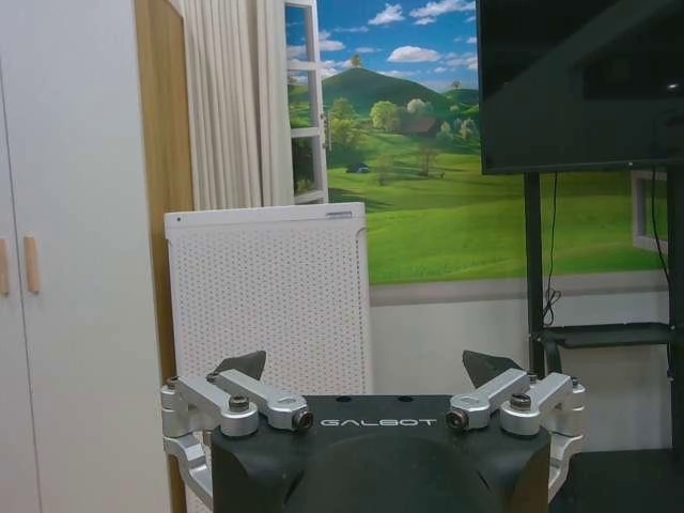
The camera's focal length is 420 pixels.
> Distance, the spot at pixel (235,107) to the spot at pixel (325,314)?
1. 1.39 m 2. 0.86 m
2.
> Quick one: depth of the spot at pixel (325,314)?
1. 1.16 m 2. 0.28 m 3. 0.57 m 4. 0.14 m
1.
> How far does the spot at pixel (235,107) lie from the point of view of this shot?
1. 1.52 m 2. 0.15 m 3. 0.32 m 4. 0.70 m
1.
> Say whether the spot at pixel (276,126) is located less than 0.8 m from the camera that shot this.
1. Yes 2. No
2.
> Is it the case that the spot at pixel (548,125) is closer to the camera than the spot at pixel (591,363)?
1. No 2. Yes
2.
